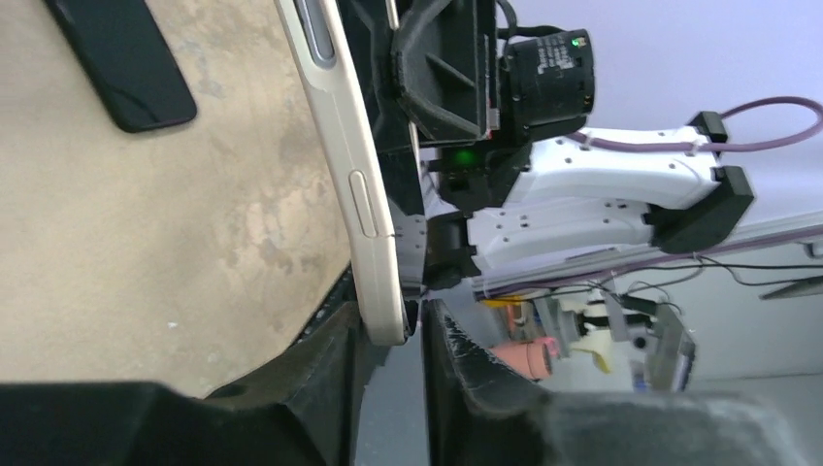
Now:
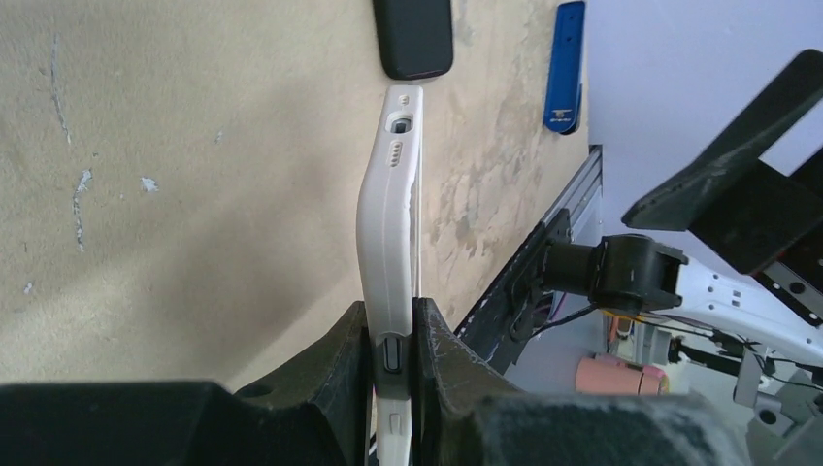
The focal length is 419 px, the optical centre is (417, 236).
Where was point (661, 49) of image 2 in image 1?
hidden
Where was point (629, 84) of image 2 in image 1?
hidden
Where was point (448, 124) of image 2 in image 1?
[217, 163]
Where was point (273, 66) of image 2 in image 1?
out of view
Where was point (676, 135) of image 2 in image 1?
hidden
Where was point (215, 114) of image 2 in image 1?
out of view
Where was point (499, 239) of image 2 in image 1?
[320, 254]
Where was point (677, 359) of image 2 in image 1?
[585, 331]
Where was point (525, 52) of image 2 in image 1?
[295, 96]
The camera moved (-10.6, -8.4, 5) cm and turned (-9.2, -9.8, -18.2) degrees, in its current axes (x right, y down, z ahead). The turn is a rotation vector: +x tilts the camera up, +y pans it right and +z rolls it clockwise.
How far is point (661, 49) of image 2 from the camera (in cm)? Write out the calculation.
Same point in image 1: hidden, so can't triangulate
Depth by eye ≈ 58.7 cm
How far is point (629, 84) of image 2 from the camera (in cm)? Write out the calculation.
Same point in image 1: hidden, so can't triangulate
Depth by eye ≈ 63.5 cm
